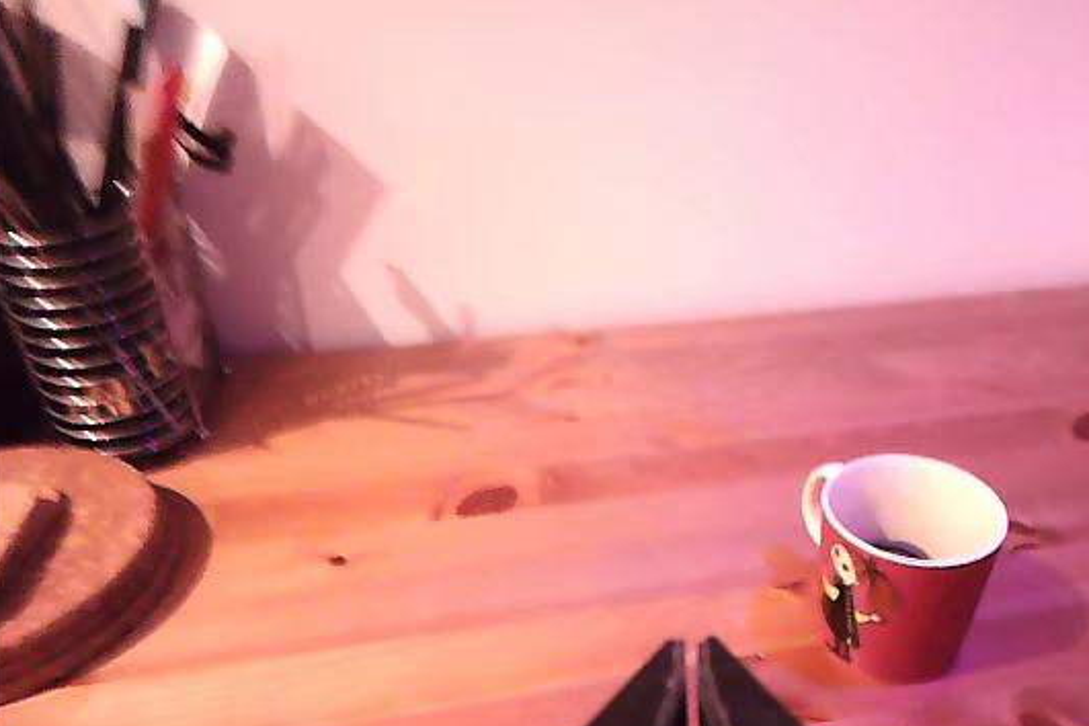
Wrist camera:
If an object at the centre and the cup at x=907, y=528 were listed from right to left, would the cup at x=907, y=528 be listed after or before the centre object?
=> Before.
Which side, right or left, should the arm veer to avoid clipping the cup at x=907, y=528?
=> Left.
